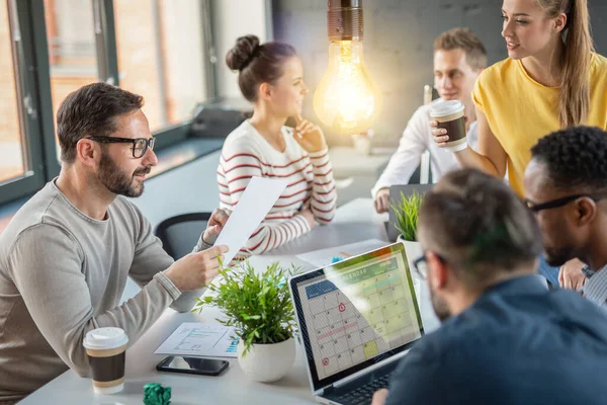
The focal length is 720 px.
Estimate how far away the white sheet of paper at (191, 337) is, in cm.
176.0
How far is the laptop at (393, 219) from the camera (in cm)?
258.6
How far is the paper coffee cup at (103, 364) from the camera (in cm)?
151.7
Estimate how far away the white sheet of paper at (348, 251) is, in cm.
242.4
